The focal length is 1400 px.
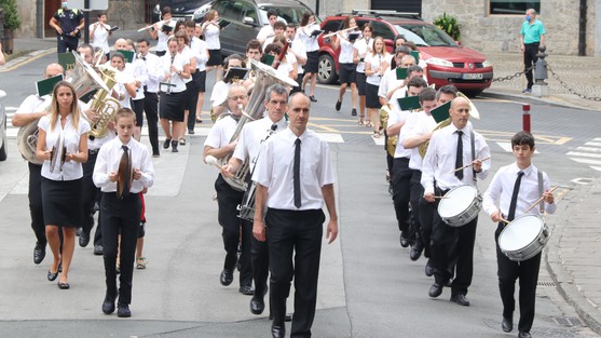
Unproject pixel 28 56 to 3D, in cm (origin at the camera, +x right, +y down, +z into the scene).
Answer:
(-702, -290, 3596)

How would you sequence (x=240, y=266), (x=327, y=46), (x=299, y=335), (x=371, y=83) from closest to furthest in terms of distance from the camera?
(x=299, y=335)
(x=240, y=266)
(x=371, y=83)
(x=327, y=46)

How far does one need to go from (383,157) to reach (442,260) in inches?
344

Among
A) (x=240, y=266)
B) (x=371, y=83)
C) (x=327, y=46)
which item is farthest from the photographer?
(x=327, y=46)

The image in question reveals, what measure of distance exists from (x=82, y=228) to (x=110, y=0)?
113 ft

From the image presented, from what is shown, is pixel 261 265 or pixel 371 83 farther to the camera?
pixel 371 83

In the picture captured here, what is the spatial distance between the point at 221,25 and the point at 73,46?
11.5 feet

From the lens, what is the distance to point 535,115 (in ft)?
88.8

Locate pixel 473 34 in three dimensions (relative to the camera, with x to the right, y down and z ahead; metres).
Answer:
(4.90, -3.83, 39.69)

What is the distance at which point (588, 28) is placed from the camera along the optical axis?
126 ft

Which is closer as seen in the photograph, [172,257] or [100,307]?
[100,307]

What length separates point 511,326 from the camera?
36.2 feet

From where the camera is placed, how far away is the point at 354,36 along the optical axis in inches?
985

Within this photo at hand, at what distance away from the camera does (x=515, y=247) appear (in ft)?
34.4

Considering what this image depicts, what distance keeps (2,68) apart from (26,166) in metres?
13.8

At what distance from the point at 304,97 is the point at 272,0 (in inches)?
985

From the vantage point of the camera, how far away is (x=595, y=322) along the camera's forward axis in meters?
11.6

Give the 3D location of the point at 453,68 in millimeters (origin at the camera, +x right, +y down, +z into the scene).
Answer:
(3119, -2043, 28444)

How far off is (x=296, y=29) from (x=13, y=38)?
552 inches

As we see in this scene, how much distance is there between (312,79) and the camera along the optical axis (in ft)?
89.3

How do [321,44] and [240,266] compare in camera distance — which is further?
[321,44]

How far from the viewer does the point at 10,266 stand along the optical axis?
42.2 feet

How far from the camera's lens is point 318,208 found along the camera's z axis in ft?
32.3
